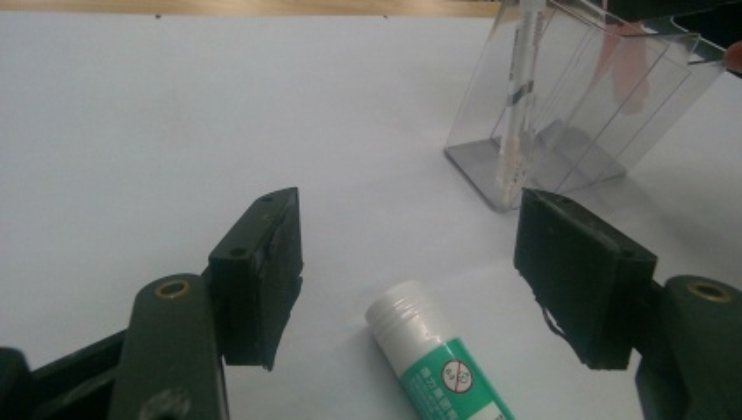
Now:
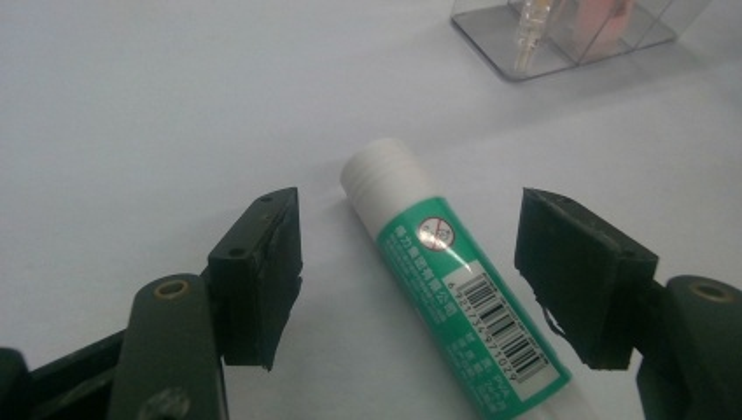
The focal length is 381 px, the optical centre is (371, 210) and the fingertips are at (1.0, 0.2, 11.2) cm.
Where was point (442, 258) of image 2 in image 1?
[464, 401]
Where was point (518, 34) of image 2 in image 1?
[499, 167]
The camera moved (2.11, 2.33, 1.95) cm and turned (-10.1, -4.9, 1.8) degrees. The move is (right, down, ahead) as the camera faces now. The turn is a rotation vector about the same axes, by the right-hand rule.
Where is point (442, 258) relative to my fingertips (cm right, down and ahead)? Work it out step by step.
Match in image 1: (464, 401)
Lens distortion: small
Corrected for the turn = (464, 401) rotated by (10.1, 4.9, -1.8) degrees = (496, 323)
Disparity in y = 323 − 258 = 65 px
Pixels from centre = 323 − 210 = 113 px
Depth = (focal length × move down − pixels from centre × move ahead) / disparity = (381 × 2.33 − 113 × 1.95) / 65 = (887.73 − 220.35) / 65 = 667.38 / 65 = 10.3 cm
Right of the camera = (x − centre x) × depth / focal length = (442 − 371) × 10.3 / 381 = 1.9 cm
Down from the camera = (y − centre y) × depth / focal length = (258 − 210) × 10.3 / 381 = 1.3 cm
Offset = (right, down, depth) − fingertips = (1.9, 1.3, 10.3) − (1.0, 0.2, 11.2) = (0.9, 1.1, -0.9) cm
Would the fingertips close on that exact spot? yes
